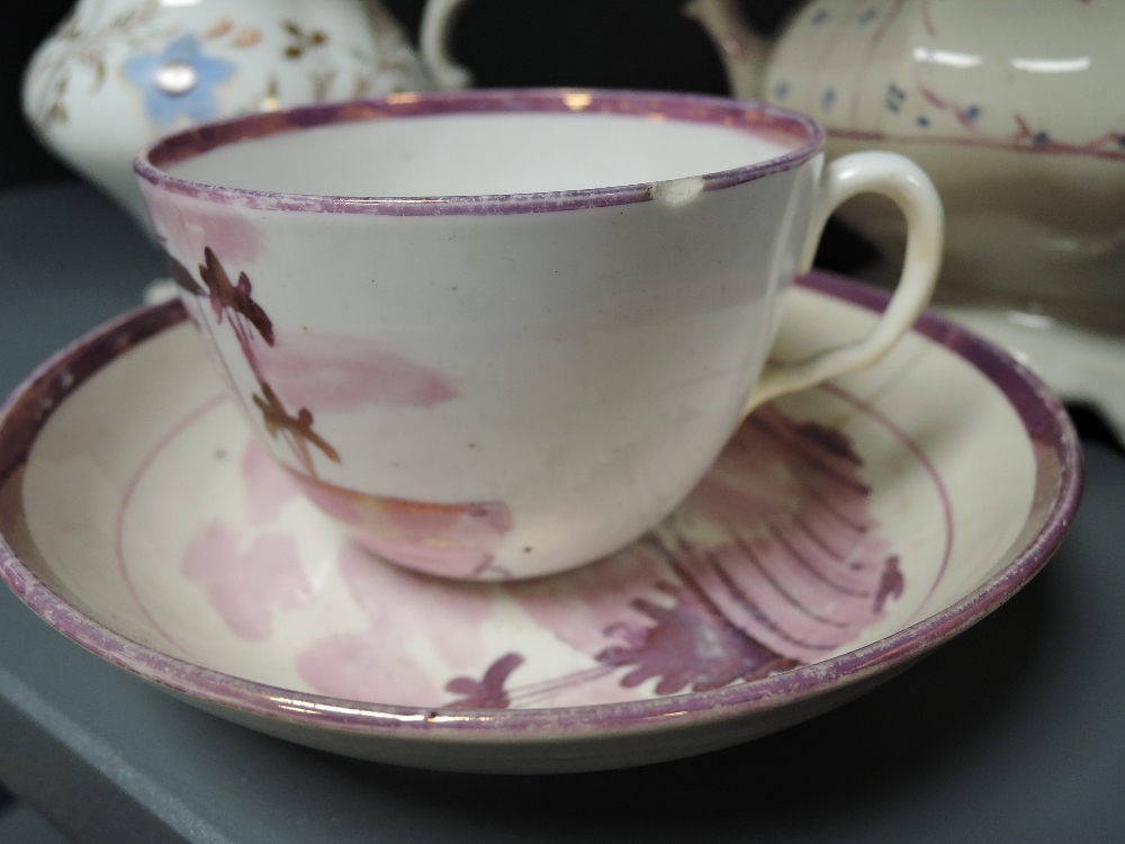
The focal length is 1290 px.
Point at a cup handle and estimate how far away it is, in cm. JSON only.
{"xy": [914, 267], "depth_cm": 17.5}
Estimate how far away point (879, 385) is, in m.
0.209
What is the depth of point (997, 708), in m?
0.156
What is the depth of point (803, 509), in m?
0.195
